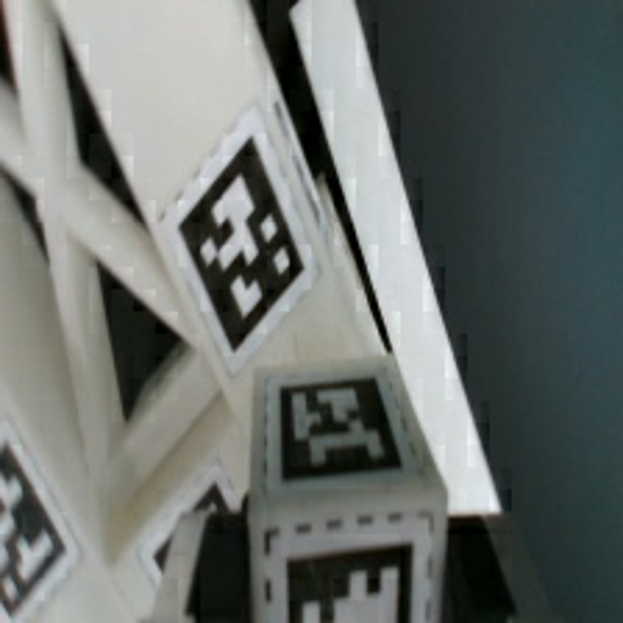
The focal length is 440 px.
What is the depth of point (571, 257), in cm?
20.3
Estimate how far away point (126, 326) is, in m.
0.20
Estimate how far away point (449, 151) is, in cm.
19.2
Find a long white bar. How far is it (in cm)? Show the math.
Position in the image: (329, 34)
Edge pixels: (368, 264), (422, 249)
Apparent size = sqrt((422 - 368)^2 + (264 - 249)^2) = 56 px
True size: about 2.1 cm
Distance = focal length * true size / apparent size = 440 * 2.1 / 56 = 16.5 cm
